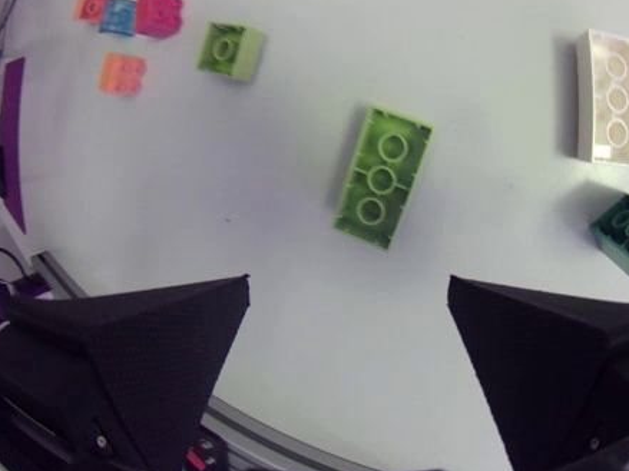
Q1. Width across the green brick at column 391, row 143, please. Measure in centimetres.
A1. 3.1cm, roughly.

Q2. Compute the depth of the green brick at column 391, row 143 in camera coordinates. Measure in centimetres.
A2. I'd say 15.1cm.

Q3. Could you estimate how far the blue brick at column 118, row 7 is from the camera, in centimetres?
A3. Approximately 18.0cm.

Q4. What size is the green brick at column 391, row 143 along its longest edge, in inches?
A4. My estimate is 2.5in.

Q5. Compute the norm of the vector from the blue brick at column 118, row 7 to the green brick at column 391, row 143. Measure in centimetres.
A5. About 25.1cm apart.

